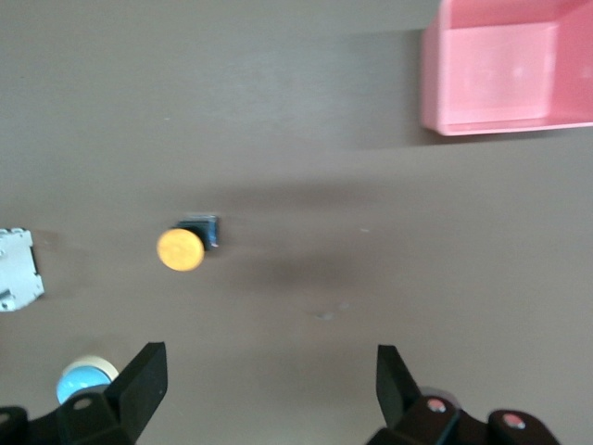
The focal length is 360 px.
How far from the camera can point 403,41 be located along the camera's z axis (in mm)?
350

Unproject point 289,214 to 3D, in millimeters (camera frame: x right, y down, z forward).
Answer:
(-10, -10, 388)

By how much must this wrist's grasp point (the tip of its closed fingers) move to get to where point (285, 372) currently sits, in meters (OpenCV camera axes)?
(-0.005, 0.119, 0.268)

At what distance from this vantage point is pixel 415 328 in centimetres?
42.1

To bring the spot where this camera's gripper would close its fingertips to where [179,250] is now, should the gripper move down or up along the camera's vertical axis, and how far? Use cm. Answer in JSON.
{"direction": "up", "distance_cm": 3.6}

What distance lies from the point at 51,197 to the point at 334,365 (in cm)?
36.9

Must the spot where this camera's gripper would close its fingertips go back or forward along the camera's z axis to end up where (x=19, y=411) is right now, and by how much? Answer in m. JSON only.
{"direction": "back", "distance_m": 0.059}

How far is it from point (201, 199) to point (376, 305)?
23.0cm

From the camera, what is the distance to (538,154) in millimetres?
377

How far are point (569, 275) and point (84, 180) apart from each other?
0.549 m

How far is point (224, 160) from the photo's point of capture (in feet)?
1.227

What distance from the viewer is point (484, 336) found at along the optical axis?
425 mm

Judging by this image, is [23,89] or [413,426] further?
[23,89]

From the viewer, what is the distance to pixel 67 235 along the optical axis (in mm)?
389

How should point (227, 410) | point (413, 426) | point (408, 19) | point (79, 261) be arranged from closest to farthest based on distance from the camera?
point (413, 426) → point (408, 19) → point (79, 261) → point (227, 410)

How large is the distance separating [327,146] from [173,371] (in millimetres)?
319

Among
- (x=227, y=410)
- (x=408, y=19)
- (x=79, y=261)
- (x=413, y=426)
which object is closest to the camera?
(x=413, y=426)

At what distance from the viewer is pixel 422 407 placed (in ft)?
0.344

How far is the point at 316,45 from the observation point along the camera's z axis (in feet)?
1.149

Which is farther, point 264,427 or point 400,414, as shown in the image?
point 264,427

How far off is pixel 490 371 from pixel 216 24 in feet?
1.632

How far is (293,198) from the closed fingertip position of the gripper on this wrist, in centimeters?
23.7

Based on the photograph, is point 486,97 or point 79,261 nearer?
point 486,97

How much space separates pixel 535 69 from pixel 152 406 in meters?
0.427

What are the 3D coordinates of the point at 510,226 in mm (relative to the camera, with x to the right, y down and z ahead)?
(234, 3, 395)

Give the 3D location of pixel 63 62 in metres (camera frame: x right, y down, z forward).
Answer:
(-0.232, -0.159, 0.350)

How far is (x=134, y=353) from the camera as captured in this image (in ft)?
1.389
